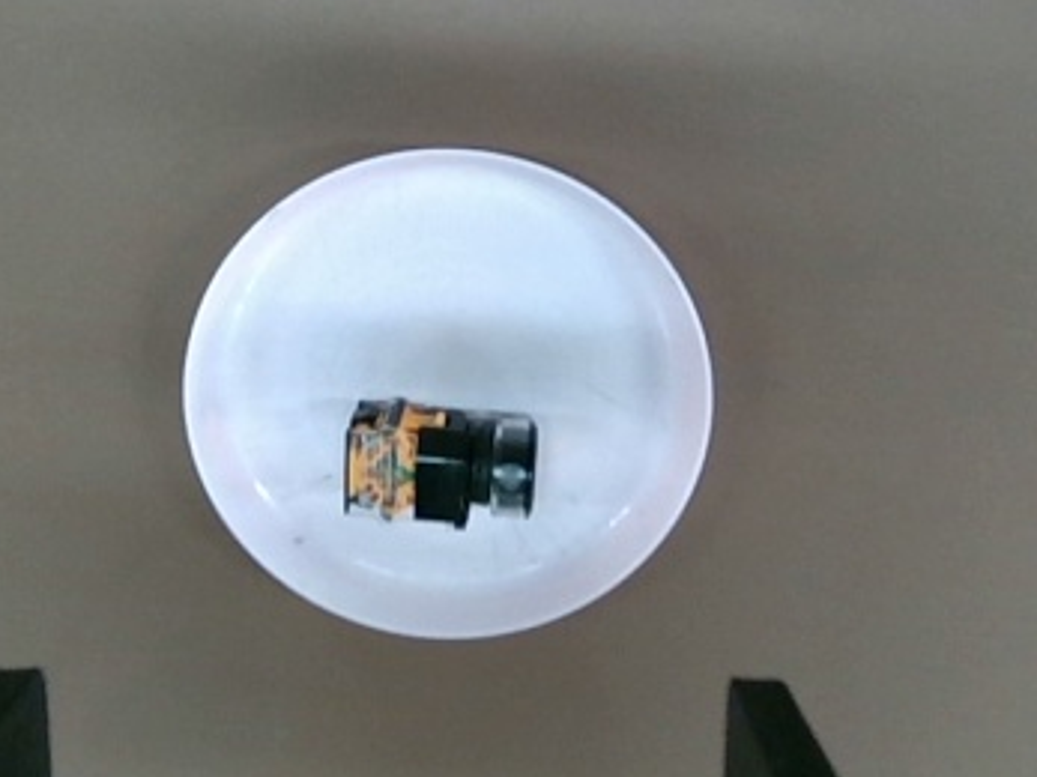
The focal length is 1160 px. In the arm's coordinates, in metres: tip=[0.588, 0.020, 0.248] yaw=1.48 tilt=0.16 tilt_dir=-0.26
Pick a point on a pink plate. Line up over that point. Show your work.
Pink plate: pixel (449, 392)
Spot straight below the gripper: (454, 262)
Gap right in the picture ≈ -0.002 m
Gap up in the picture ≈ -0.049 m
Picture right, in the arm's axes = (cos(yaw), sin(yaw)) = (cos(1.48), sin(1.48)) = (0.091, 0.996)
Picture up, in the arm's axes = (-sin(yaw), cos(yaw)) = (-0.996, 0.091)
Move = gap right · picture right + gap up · picture up = -0.002 · (0.091, 0.996) + (-0.049) · (-0.996, 0.091) = (0.049, -0.006) m
New position = tip + move = (0.588, 0.020) + (0.049, -0.006) = (0.637, 0.014) m
Length of the move = √(0.049² + (-0.006)²) = 0.049 m
Already lined up (within 0.02 m)? 0.049 ≥ 0.02, so no
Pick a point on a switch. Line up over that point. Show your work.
Switch: pixel (437, 467)
Spot straight below the gripper: (454, 262)
Gap right in the picture ≈ -0.005 m
Gap up in the picture ≈ -0.066 m
Picture right, in the arm's axes = (cos(yaw), sin(yaw)) = (cos(1.48), sin(1.48)) = (0.091, 0.996)
Picture up, in the arm's axes = (-sin(yaw), cos(yaw)) = (-0.996, 0.091)
Move = gap right · picture right + gap up · picture up = -0.005 · (0.091, 0.996) + (-0.066) · (-0.996, 0.091) = (0.065, -0.011) m
New position = tip + move = (0.588, 0.020) + (0.065, -0.011) = (0.653, 0.009) m
Length of the move = √(0.065² + (-0.011)²) = 0.066 m
Already lined up (within 0.02 m)? 0.066 ≥ 0.02, so no
